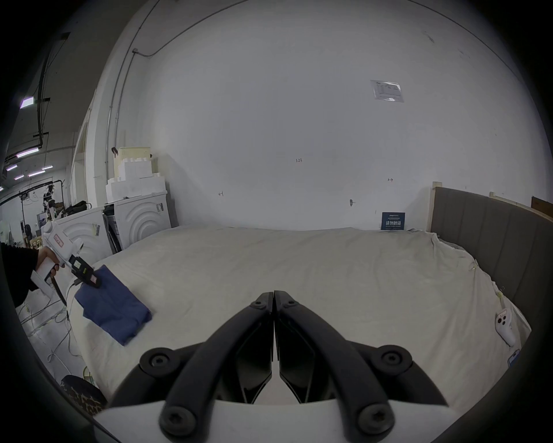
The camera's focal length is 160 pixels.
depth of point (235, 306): 41.9 cm
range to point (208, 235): 103.2 cm
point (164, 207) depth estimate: 131.7 cm
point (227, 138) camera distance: 114.0 cm
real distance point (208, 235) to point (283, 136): 84.0 cm
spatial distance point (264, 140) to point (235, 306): 104.3 cm
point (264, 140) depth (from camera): 106.6 cm
